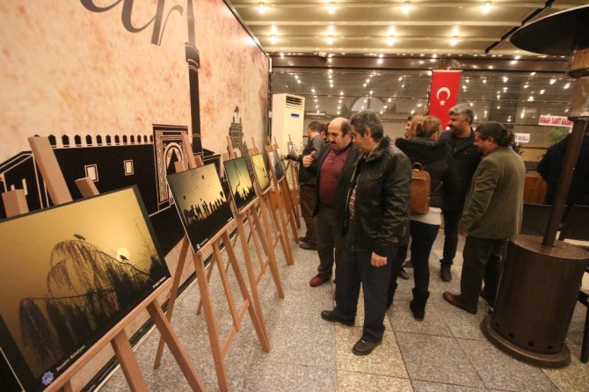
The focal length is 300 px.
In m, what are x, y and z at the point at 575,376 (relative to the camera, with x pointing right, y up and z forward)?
(1.73, -1.12, 1.82)

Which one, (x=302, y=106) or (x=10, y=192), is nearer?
(x=10, y=192)

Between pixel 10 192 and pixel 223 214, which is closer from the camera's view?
pixel 10 192

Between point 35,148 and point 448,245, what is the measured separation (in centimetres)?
328

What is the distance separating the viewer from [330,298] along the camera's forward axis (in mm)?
2574

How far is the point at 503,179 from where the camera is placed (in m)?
2.12

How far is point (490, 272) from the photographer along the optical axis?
2.51 meters

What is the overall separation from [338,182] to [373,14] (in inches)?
182

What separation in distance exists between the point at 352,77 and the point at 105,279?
6.55 meters

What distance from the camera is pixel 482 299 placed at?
265cm

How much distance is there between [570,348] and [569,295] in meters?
0.58

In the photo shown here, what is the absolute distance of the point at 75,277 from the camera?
0.79 metres

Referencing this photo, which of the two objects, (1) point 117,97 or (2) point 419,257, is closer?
(1) point 117,97

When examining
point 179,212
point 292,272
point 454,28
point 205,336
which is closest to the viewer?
point 179,212

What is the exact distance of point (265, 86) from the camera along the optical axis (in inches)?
233

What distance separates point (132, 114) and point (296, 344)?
189 cm

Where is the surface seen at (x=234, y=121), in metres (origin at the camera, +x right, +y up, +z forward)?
(-0.82, 1.02, 4.04)

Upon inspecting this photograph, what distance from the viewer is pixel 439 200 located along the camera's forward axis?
220 centimetres

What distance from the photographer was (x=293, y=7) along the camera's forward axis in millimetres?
5188

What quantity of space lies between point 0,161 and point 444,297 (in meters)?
3.06

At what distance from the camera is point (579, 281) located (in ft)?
5.88

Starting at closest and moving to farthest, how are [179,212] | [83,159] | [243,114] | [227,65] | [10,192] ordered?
[10,192]
[179,212]
[83,159]
[227,65]
[243,114]

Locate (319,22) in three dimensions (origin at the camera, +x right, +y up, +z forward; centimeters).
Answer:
(48, 335, 570)
